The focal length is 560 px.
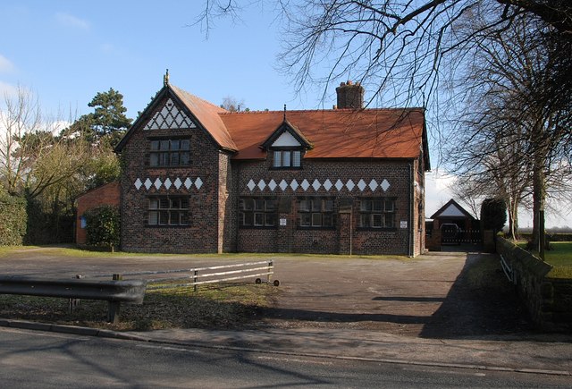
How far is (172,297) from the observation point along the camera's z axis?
1309cm

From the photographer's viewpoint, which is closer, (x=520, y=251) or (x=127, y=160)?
(x=520, y=251)

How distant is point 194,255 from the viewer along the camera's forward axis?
29016 mm

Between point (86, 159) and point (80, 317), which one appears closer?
point (80, 317)

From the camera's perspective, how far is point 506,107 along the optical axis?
38.7 feet

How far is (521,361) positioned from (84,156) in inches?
1490

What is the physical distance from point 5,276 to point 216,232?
750 inches

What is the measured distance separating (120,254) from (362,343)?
2286 centimetres

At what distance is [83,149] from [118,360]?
122ft

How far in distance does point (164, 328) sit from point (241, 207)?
21310 mm

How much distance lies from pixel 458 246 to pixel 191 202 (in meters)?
21.4

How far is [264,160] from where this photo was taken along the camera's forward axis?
31.0m

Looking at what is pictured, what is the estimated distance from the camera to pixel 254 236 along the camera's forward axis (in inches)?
1224

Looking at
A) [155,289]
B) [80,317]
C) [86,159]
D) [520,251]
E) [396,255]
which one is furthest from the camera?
[86,159]

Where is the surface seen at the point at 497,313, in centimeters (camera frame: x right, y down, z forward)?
(461, 259, 1224)

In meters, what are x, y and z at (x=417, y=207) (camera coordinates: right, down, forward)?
(7.47, 0.76, 31.78)

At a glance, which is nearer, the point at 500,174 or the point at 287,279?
the point at 500,174

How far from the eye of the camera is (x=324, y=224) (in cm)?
3017

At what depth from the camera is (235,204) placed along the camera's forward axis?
103 feet

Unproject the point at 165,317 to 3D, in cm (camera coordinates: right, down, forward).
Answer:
(-233, 239, 1086)

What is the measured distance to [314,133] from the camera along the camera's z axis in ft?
105

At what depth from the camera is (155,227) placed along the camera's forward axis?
31109mm

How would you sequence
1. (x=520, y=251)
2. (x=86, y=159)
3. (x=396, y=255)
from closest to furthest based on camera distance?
(x=520, y=251) → (x=396, y=255) → (x=86, y=159)
